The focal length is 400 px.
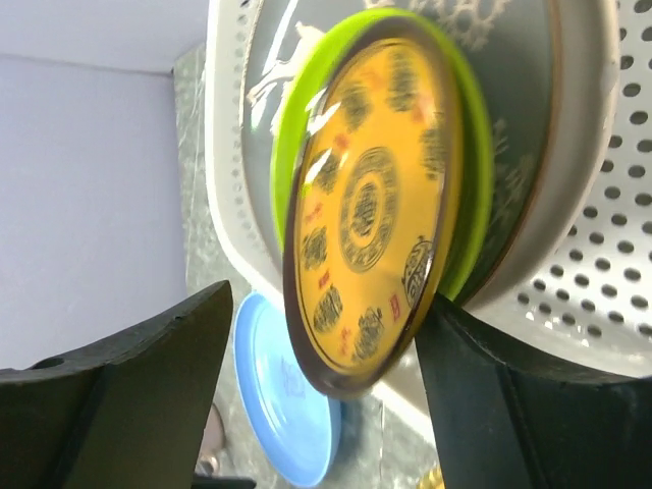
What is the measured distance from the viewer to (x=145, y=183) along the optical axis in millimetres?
686

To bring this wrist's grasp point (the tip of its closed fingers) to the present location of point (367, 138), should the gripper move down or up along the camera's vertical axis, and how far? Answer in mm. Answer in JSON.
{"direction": "up", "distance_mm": 60}

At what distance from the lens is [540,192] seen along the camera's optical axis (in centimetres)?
13.3

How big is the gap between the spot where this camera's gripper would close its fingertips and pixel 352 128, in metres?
0.069

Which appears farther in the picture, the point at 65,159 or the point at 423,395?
the point at 65,159

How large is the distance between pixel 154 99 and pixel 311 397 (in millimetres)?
564

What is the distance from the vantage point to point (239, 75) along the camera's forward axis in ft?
1.024

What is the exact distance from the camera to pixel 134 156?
67.2cm

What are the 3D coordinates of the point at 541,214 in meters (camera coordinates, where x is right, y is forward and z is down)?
(0.073, 0.139, -0.010)

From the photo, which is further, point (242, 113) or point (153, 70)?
point (153, 70)

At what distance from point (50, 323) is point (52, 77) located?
0.379 m

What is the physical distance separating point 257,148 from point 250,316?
0.252 m

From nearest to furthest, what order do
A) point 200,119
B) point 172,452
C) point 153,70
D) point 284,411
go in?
1. point 172,452
2. point 284,411
3. point 200,119
4. point 153,70

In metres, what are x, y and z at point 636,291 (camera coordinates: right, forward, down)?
(0.133, 0.174, 0.022)

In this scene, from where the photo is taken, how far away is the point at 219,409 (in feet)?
2.141

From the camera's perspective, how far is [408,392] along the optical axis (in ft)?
0.590

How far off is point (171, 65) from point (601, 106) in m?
0.674

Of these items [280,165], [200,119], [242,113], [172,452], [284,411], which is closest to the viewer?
[172,452]

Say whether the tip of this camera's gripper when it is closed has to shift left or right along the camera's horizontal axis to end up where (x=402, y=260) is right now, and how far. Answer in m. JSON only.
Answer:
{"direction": "right", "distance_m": 0.029}

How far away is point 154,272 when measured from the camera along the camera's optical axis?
2.342 ft

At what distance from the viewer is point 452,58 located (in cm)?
12.8

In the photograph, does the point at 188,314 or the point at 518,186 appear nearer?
the point at 188,314

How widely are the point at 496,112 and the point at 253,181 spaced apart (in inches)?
6.84

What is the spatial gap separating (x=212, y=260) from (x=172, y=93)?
0.320m

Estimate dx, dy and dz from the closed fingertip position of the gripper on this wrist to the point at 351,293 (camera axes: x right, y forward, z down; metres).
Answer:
(0.013, 0.011, 0.002)

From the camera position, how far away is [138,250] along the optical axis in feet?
2.273

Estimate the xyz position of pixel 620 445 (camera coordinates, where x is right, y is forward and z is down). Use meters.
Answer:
(0.032, 0.044, 0.023)
